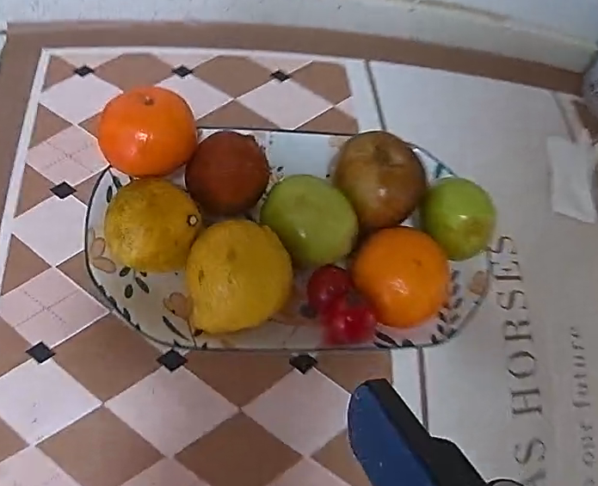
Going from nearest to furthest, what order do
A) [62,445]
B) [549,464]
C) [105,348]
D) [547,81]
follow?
[62,445] → [105,348] → [549,464] → [547,81]

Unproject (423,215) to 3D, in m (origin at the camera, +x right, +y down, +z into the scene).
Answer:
(0.084, -0.018, 0.345)

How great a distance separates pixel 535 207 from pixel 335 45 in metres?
0.229

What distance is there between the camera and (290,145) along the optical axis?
0.372 metres

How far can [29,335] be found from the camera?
0.970ft

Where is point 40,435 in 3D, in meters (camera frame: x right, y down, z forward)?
(-0.147, 0.117, 0.271)

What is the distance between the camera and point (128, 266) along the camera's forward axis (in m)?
0.290

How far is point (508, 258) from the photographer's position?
1.313 feet

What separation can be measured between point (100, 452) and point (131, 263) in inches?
4.52

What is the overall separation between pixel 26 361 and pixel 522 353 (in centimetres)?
34.7

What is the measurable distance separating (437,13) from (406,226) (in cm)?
23.6

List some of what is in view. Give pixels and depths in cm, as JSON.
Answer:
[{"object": "patterned oval plate", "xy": [446, 329], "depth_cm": 33.2}, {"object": "brownish apple", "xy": [379, 180], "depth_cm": 32.7}]

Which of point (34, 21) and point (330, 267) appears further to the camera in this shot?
point (34, 21)

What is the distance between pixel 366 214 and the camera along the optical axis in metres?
0.333

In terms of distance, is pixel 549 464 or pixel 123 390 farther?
pixel 549 464

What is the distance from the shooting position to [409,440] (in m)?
0.099

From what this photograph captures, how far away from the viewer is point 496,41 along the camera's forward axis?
1.627 feet

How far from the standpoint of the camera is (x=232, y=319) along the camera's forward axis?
0.942 feet
